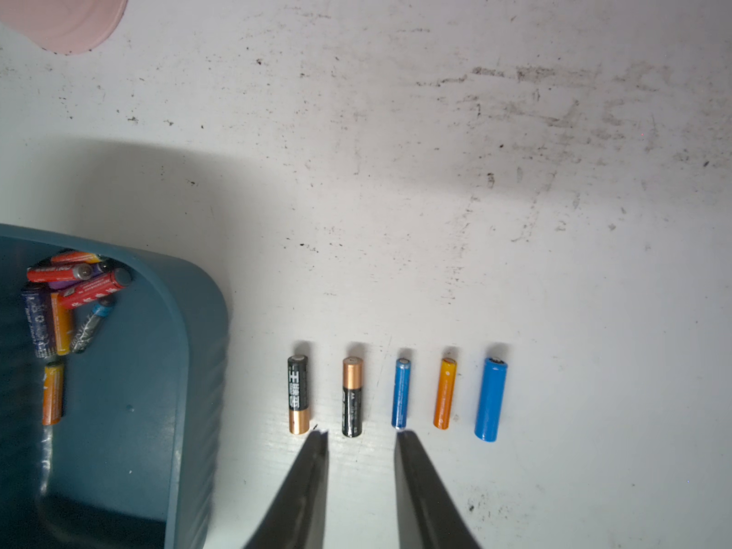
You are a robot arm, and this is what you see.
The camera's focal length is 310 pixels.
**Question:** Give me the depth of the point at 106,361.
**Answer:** Approximately 21.9cm.

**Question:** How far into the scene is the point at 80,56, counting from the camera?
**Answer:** Approximately 20.1cm.

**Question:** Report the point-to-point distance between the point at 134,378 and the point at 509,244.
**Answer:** Approximately 27.9cm.

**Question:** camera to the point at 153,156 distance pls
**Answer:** Approximately 20.6cm.

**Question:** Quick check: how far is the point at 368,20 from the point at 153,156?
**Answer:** Approximately 16.6cm.

